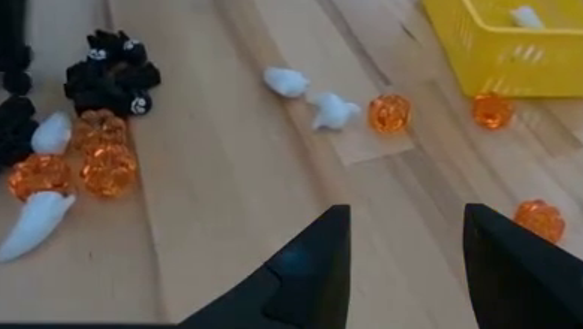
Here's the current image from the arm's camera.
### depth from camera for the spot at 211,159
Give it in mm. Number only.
246

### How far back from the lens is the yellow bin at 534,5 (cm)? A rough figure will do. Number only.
34

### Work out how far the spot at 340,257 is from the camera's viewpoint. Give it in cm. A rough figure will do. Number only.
8

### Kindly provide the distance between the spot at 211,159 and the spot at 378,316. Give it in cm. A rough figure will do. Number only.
11

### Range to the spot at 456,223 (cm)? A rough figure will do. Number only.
22

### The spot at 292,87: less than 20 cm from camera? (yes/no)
no

